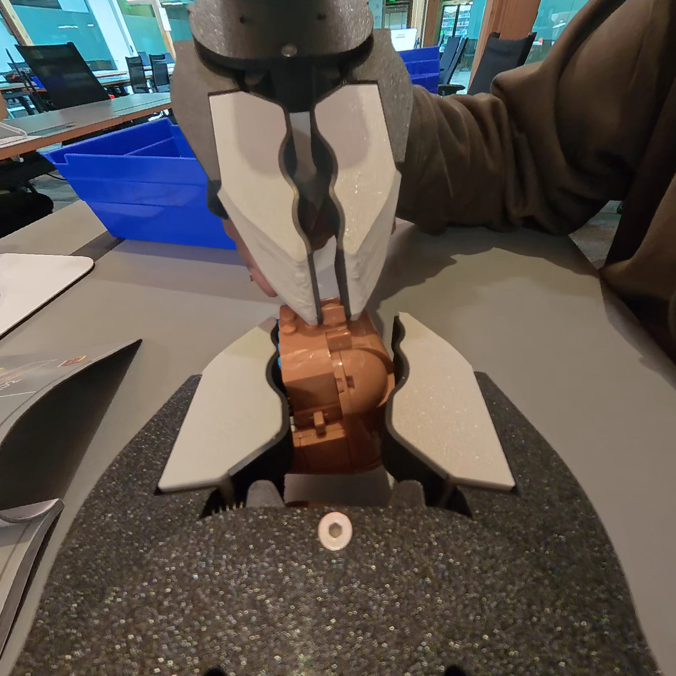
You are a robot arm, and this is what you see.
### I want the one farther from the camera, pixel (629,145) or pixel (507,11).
pixel (507,11)

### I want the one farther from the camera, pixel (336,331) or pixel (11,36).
pixel (11,36)

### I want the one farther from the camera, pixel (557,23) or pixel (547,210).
pixel (557,23)

